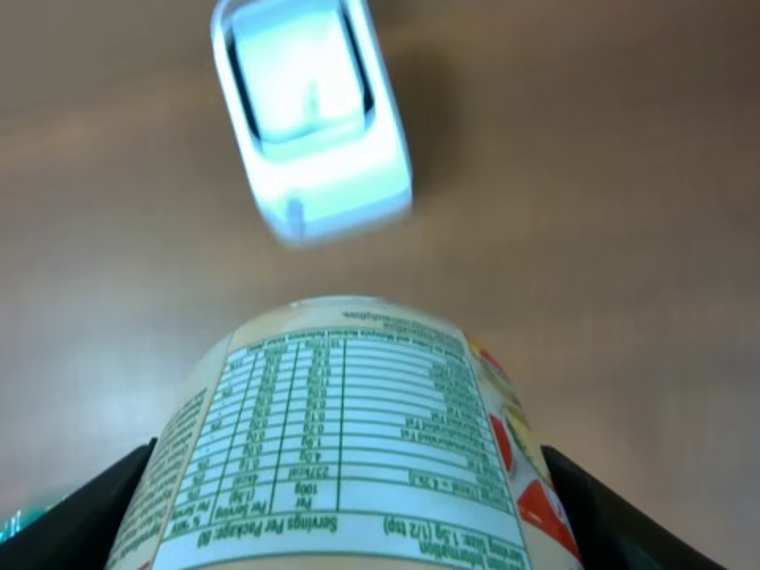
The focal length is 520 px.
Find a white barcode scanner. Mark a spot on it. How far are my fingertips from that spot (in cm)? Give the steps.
Where the fingertips would meet: pixel (345, 472), depth ≈ 9.5 cm
White barcode scanner: pixel (296, 46), depth ≈ 28.7 cm
Forward = object depth - fingertip depth = 28.7 - 9.5 = 19.2 cm
Right of the fingertips ≈ -2.8 cm
Down from the fingertips ≈ -16.8 cm
Distance = √(forward² + right² + down²) = √(19.2² + (-2.8)² + (-16.8)²) = 25.7 cm
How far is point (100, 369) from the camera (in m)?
0.350
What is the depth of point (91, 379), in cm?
35.0
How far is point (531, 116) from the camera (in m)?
0.335
